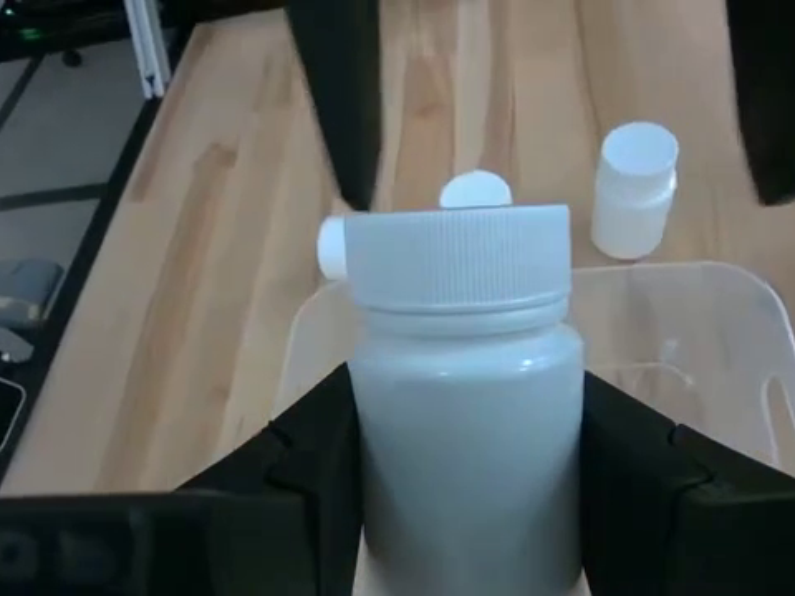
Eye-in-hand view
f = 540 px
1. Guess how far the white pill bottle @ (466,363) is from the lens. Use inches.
2.8 in
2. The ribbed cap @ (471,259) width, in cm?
1.3 cm
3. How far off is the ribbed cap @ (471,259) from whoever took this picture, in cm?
7.1 cm
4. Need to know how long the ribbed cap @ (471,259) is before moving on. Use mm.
32 mm
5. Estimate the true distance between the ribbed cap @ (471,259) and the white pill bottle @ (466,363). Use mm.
14 mm
